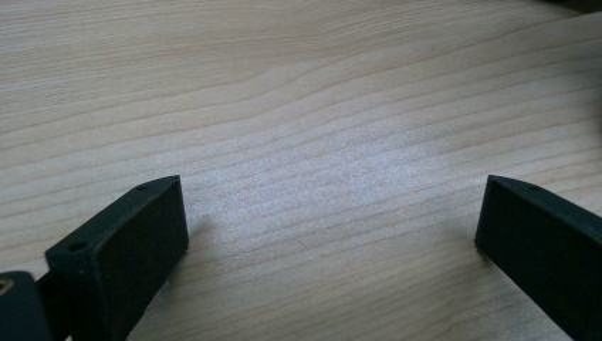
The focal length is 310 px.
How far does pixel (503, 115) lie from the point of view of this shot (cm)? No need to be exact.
Close to 11 cm.
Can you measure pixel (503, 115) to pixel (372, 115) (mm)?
Roughly 45 mm.
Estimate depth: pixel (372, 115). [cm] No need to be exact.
11 cm or so.
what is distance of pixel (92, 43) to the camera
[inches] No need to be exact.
Looks like 5 in.
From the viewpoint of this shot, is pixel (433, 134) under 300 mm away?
yes
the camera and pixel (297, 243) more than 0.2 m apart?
no
